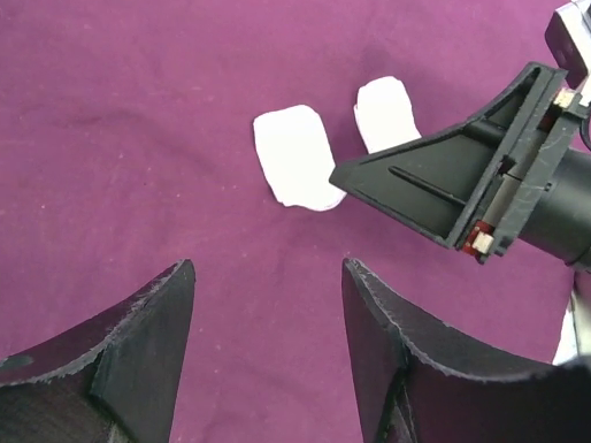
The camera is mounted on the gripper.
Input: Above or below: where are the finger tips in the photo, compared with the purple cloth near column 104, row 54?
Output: below
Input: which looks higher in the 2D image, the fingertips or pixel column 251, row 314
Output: the fingertips
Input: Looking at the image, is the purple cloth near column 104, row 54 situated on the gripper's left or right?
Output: left
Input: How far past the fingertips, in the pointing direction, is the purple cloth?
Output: approximately 15.8 cm
